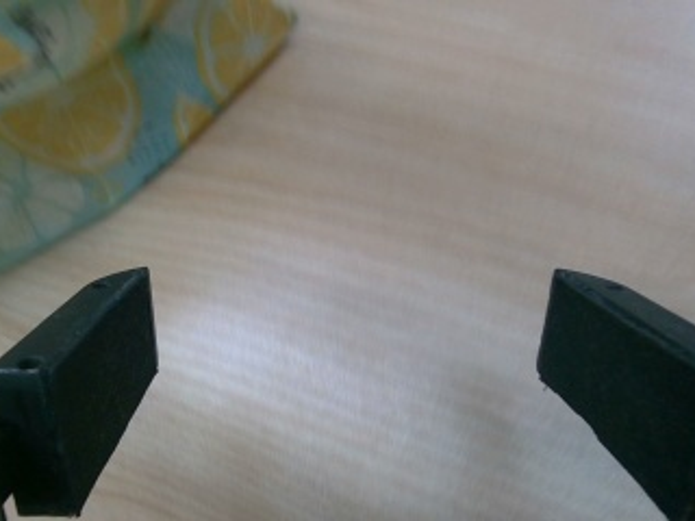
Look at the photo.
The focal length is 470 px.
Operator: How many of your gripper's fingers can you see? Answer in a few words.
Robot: Two gripper fingers
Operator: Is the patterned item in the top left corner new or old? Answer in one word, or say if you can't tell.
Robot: Unknown
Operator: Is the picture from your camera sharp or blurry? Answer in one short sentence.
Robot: The picture is rather blurry and grainy.
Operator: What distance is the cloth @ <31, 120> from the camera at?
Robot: 0.125 metres
